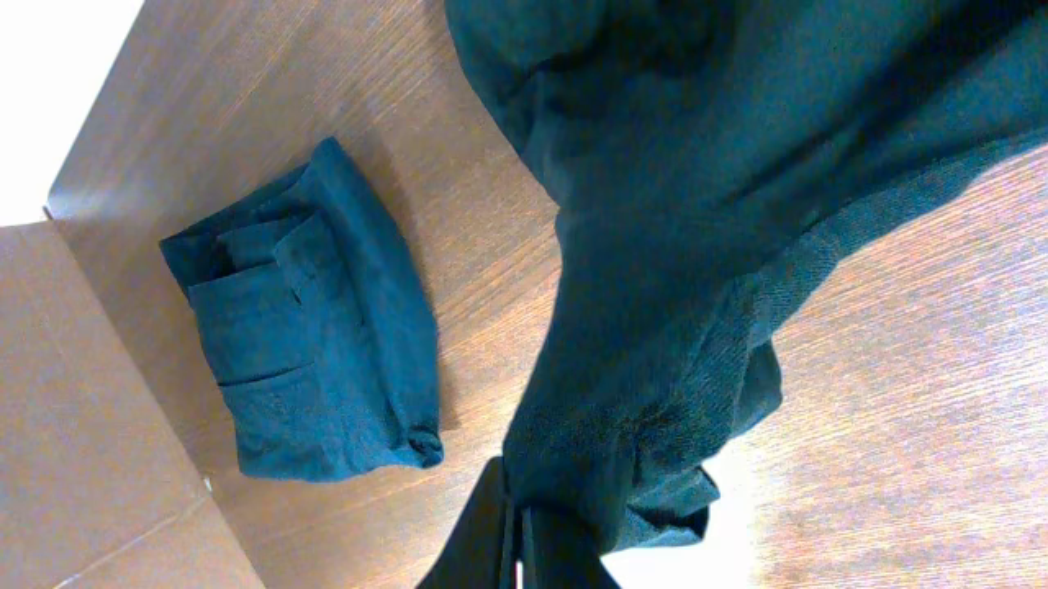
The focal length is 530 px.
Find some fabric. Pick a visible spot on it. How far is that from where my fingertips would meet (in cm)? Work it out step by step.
Where the fingertips would meet: pixel (520, 483), depth: about 9.5 cm
Fabric: pixel (292, 269), depth: about 40.0 cm
Forward = object depth - fingertip depth = 40.0 - 9.5 = 30.5 cm
Right of the fingertips: about -17.5 cm
Down from the fingertips: about -5.4 cm
Total distance = sqrt(forward^2 + right^2 + down^2) = sqrt(30.5^2 + (-17.5)^2 + (-5.4)^2) = 35.6 cm
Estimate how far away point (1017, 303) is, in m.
0.260
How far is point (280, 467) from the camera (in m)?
0.519
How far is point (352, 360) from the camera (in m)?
0.405
